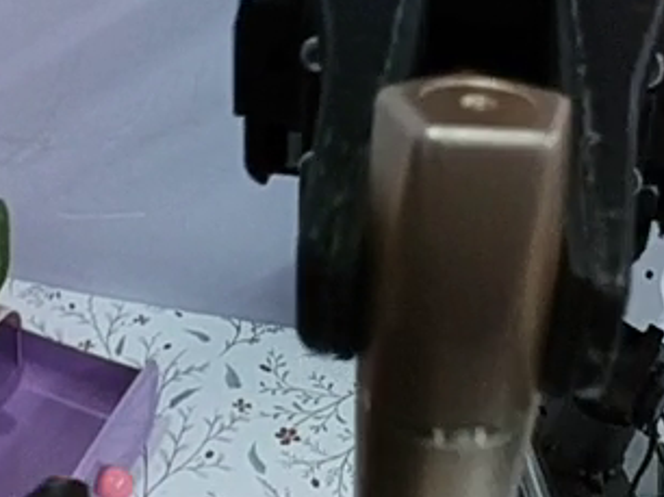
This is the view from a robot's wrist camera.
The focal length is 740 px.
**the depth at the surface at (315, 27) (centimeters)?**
10.4

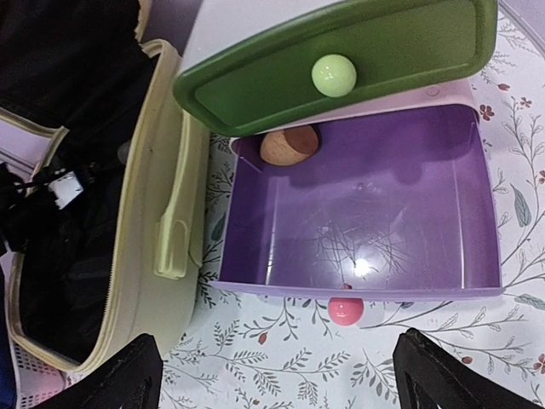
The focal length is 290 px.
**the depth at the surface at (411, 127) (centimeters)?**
22.8

